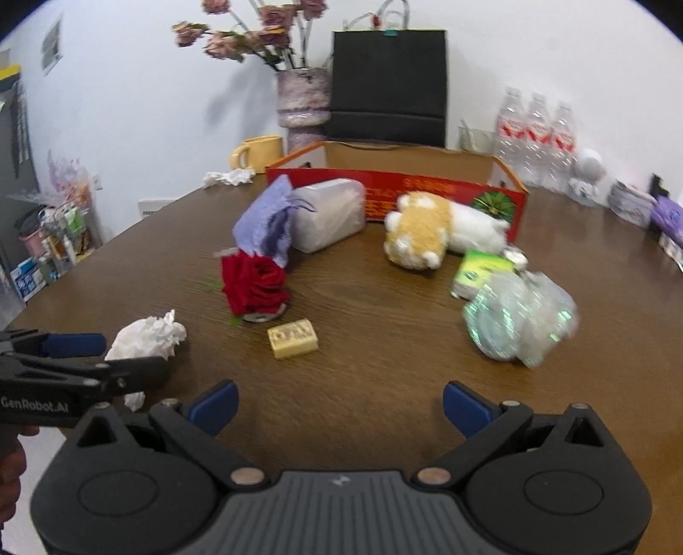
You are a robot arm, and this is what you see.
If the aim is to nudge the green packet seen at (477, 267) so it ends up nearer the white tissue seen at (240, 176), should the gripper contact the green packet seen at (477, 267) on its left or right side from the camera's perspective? Right.
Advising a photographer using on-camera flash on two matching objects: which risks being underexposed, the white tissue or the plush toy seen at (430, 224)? The white tissue.
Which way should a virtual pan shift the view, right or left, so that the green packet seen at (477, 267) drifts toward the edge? Left.
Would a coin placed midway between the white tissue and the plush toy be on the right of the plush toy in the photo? No.
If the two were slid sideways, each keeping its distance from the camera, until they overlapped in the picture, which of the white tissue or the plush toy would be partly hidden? The white tissue.
